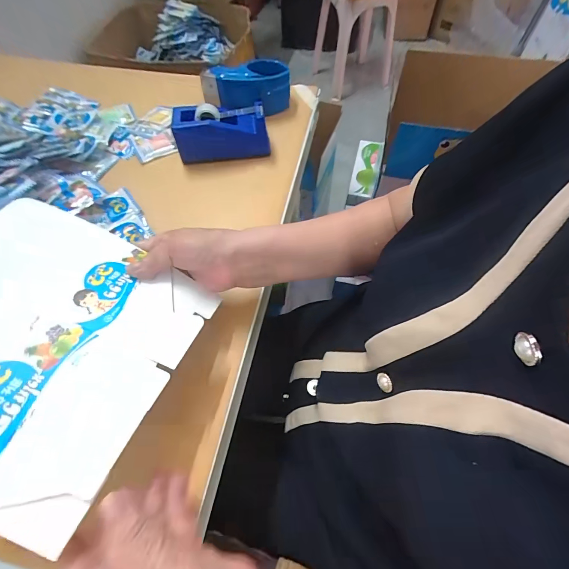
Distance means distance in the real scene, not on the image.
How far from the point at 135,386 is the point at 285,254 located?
193mm

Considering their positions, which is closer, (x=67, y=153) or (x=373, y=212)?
(x=373, y=212)

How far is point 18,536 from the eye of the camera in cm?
20.7

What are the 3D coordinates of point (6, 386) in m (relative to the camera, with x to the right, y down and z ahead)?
(-0.218, 0.080, 0.248)

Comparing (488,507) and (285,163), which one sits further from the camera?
(285,163)

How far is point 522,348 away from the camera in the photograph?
16.4 centimetres

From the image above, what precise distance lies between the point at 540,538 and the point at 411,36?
2258 mm

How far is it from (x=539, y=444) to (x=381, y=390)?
122 mm

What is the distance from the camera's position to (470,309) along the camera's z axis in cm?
20.3

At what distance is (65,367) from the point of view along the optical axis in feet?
0.87

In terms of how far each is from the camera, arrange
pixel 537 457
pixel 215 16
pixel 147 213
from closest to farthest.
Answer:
pixel 537 457, pixel 147 213, pixel 215 16

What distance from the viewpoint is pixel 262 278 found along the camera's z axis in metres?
0.35

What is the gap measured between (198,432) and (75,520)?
0.13 m

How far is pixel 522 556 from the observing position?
157 millimetres

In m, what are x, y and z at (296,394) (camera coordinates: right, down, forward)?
(0.016, 0.150, 0.432)

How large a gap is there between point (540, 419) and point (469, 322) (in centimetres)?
6.1

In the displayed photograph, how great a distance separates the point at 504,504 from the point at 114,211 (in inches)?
21.03

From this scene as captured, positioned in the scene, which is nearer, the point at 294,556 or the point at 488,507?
the point at 488,507

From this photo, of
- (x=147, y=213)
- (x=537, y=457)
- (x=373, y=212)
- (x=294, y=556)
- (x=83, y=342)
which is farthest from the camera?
(x=147, y=213)

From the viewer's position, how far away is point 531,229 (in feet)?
0.58

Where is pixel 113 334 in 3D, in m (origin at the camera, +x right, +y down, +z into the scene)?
(-0.157, 0.046, 0.292)

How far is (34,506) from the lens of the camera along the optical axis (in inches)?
8.48

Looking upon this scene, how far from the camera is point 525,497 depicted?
16.1 cm
